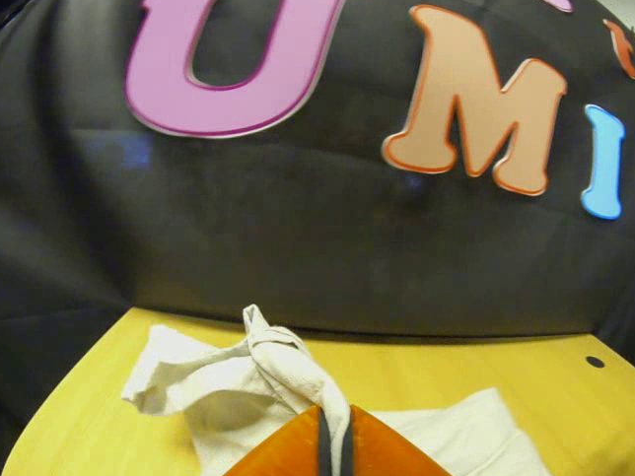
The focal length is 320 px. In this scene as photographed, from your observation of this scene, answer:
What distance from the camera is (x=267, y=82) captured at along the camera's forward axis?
1.076 ft

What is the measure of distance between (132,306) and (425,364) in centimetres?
48.0

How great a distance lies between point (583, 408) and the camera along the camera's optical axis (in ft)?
0.949

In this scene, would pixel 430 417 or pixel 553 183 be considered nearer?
pixel 430 417

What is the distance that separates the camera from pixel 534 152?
1.222 feet

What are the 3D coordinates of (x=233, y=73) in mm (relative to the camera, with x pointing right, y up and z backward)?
(-103, 225, -321)

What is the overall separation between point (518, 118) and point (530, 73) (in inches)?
3.74

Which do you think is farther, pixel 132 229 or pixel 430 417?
pixel 132 229

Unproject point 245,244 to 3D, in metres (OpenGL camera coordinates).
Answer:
(-0.096, -0.009, -0.409)

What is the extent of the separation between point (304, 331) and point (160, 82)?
46.3cm

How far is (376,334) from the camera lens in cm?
48.6

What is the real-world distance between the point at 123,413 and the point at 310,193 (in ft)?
1.241

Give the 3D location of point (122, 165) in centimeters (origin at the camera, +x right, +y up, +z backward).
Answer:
(-26.0, 11.7, -35.6)

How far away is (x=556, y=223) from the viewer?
0.411m

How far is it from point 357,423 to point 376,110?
35.8 cm

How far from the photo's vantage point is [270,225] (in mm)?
401

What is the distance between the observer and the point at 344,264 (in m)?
0.425

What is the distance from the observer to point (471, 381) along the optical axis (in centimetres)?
38.7

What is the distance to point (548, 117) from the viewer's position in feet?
1.150

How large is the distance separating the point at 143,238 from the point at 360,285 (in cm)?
31.8

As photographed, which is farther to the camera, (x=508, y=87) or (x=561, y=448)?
(x=508, y=87)
